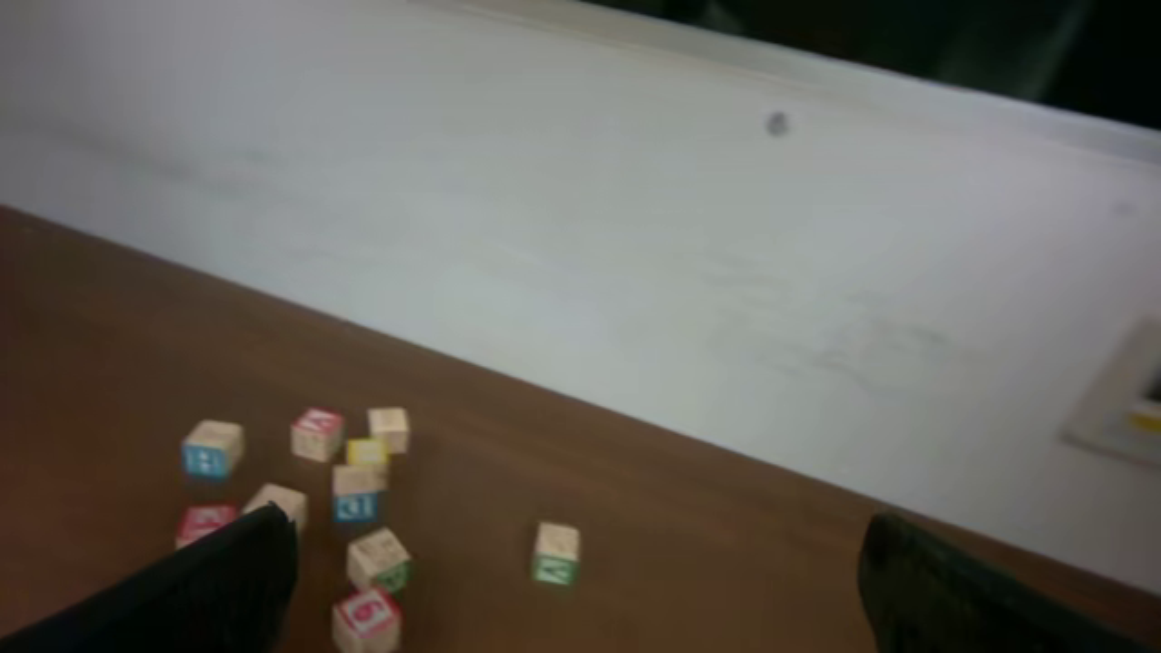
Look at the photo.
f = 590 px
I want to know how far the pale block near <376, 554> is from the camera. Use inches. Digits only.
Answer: 15.6
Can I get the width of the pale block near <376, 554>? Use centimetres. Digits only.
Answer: 3.9
